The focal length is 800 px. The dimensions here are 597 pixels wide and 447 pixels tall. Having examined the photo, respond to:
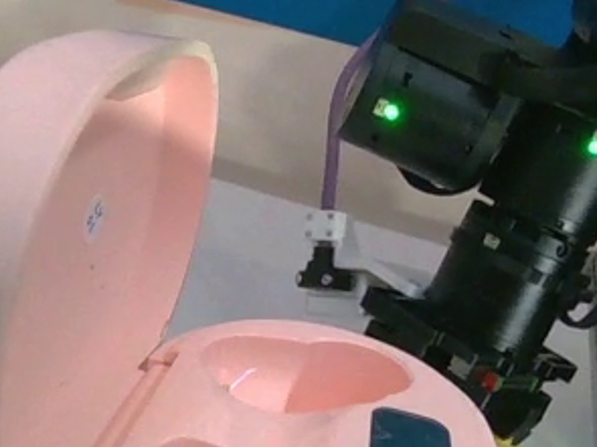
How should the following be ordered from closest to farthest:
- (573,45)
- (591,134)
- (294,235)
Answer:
1. (591,134)
2. (573,45)
3. (294,235)

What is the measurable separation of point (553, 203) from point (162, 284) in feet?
0.846

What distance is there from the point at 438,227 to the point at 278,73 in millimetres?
208

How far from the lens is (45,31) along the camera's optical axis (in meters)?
0.786

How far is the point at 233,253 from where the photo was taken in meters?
0.610

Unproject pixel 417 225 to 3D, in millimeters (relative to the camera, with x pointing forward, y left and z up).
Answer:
(760, -113, -2)

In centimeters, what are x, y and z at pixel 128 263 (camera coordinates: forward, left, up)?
(9.4, 2.0, -0.5)

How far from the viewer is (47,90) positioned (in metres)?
0.057

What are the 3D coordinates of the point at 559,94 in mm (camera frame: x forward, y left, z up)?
(311, -102, 51)

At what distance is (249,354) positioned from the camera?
97 millimetres

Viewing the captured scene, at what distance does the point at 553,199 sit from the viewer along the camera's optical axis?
329 mm

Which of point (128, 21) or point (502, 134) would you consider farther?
point (128, 21)

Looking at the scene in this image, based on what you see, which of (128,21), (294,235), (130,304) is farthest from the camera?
(128,21)

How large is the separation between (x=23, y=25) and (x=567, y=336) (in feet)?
1.924

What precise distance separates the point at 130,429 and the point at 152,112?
34mm

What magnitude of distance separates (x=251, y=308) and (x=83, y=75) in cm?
49.7

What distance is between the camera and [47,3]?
0.771 meters

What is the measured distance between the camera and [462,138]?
0.329 meters

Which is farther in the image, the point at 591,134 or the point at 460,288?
the point at 460,288

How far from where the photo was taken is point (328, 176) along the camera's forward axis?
16.60 inches

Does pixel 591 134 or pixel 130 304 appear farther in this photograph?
pixel 591 134

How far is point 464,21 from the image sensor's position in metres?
0.329

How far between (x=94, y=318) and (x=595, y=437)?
478mm
